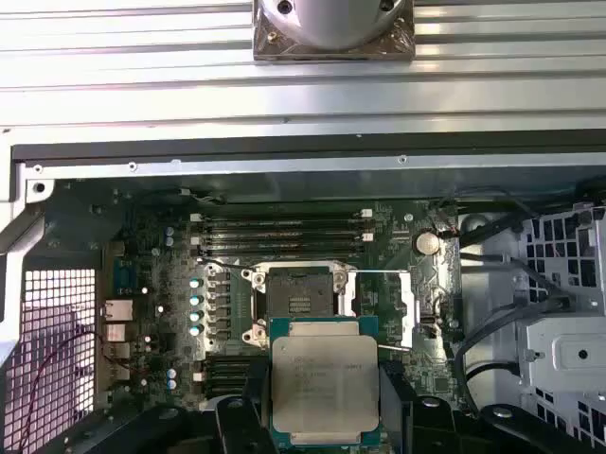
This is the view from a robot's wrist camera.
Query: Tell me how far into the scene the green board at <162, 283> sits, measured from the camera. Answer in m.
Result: 0.336 meters.
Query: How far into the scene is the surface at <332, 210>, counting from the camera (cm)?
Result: 33.6 centimeters.
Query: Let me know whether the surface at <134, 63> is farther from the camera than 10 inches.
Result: Yep.
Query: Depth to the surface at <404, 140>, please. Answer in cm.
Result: 18.9 centimeters.
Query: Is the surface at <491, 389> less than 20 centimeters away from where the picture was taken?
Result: Nope.
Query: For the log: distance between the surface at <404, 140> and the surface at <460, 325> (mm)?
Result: 208 millimeters.
